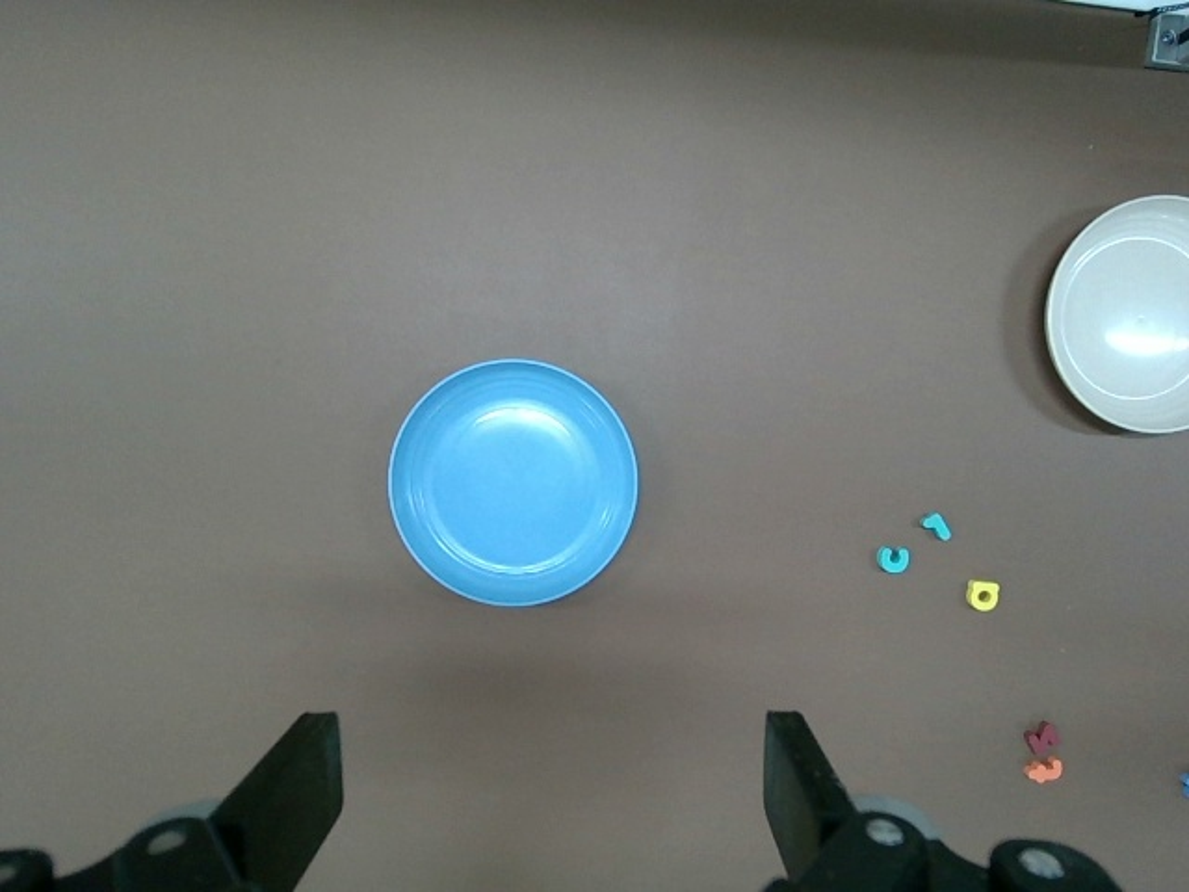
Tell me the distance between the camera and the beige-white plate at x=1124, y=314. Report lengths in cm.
Estimated at 61.8 centimetres.

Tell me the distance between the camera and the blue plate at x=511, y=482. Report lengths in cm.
Estimated at 59.2 centimetres.

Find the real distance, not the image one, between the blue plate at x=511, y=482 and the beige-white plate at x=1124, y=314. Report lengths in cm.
Somewhere around 54.7 centimetres.

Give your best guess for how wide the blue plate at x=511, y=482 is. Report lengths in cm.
Approximately 19.8 centimetres.

